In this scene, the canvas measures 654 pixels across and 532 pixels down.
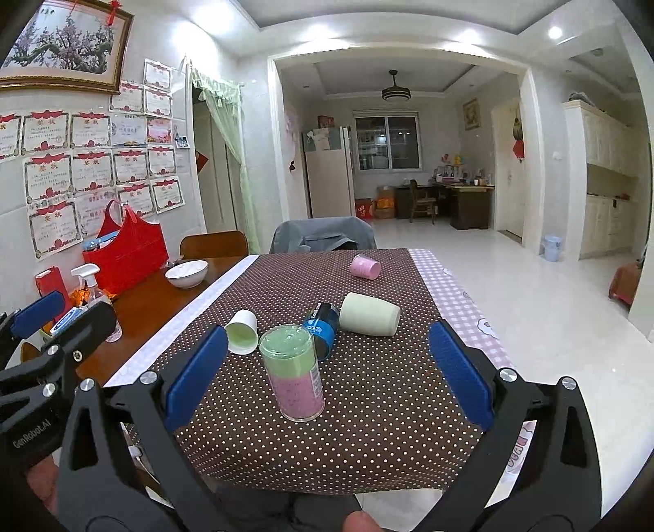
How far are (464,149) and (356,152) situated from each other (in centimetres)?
225.5

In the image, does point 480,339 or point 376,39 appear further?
point 376,39

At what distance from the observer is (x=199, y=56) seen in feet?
4.652

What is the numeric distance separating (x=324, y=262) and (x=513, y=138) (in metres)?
3.887

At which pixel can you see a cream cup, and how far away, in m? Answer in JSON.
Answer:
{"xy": [370, 314], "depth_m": 0.452}

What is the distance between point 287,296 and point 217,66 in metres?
2.334

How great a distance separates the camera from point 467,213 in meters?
3.595

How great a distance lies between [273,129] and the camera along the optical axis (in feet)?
7.733

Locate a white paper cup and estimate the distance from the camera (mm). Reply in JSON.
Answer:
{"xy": [242, 330], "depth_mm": 458}

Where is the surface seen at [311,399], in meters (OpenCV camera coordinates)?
(-0.021, 0.188, 0.287)

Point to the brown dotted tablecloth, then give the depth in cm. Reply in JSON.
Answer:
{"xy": [388, 393], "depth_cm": 33.0}

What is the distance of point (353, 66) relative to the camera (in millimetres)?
3016

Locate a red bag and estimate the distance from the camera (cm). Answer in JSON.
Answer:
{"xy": [125, 253], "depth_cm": 78.9}

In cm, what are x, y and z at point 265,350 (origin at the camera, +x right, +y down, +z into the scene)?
(-7.2, 11.3, 27.1)

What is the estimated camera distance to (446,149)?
4.582 m

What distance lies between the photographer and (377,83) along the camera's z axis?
12.191 ft

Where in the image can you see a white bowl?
(186,273)

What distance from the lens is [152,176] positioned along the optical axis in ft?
3.810

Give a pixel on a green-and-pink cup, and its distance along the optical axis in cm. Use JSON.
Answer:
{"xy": [293, 373], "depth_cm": 26.5}

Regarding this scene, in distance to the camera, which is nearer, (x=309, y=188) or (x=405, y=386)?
(x=405, y=386)

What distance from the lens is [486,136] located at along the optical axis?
3.297m

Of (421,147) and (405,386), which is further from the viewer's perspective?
(421,147)

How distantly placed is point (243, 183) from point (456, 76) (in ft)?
12.478
